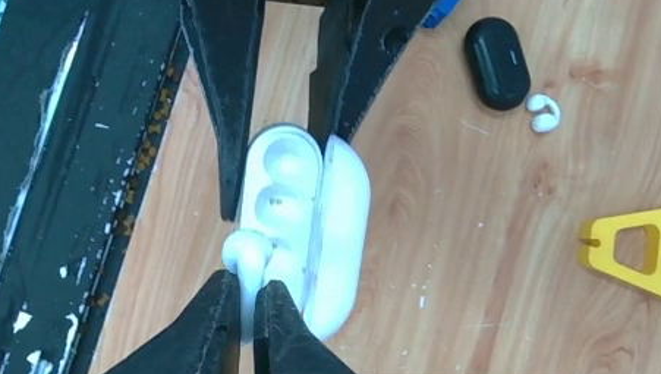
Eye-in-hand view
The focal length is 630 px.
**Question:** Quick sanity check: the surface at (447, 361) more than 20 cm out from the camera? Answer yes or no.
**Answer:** Yes

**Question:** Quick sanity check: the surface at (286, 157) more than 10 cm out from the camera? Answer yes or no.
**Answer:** Yes

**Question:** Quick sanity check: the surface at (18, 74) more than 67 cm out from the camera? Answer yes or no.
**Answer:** No

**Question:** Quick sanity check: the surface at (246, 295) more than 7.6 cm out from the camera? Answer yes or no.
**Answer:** Yes

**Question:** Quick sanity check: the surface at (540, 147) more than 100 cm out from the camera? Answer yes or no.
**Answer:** No

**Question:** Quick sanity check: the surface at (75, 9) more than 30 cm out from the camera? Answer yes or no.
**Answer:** Yes

